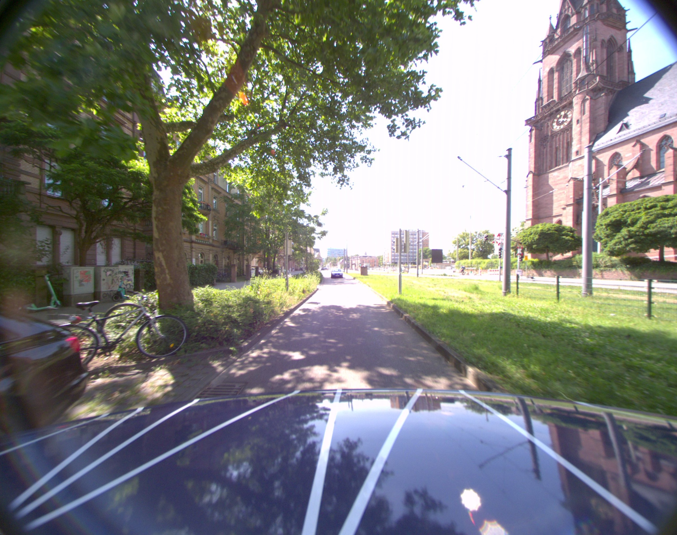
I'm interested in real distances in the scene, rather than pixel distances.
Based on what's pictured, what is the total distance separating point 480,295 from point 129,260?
2176 centimetres

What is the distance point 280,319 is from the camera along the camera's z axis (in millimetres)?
7260

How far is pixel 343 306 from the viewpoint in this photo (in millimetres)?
9912

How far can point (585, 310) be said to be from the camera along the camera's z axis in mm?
8248

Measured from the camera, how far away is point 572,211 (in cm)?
3805

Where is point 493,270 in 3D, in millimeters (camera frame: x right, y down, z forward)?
(27481, 93, 42450)

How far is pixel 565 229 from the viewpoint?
32.4 metres

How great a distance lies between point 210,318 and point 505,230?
13180 mm

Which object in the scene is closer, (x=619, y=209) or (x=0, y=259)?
(x=0, y=259)

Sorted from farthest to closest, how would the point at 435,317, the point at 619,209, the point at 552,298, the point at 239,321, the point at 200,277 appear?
1. the point at 619,209
2. the point at 200,277
3. the point at 552,298
4. the point at 435,317
5. the point at 239,321

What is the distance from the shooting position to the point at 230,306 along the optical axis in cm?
581

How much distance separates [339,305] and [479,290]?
9.63m

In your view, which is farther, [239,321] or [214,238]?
[214,238]

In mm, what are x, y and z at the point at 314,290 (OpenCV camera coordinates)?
(-1620, 1328, 15419)

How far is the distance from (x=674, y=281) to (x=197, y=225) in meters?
38.1

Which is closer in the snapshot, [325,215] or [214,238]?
[214,238]

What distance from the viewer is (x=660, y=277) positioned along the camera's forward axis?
21865 mm

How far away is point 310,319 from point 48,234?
16.5m

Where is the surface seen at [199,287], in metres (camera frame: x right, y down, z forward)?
(-9.89, 1.25, 16.76)

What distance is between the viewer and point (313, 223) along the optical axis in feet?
124

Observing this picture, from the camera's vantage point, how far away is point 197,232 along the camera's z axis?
12560mm

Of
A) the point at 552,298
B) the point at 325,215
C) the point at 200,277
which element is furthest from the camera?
the point at 325,215

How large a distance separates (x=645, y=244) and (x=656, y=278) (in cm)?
399
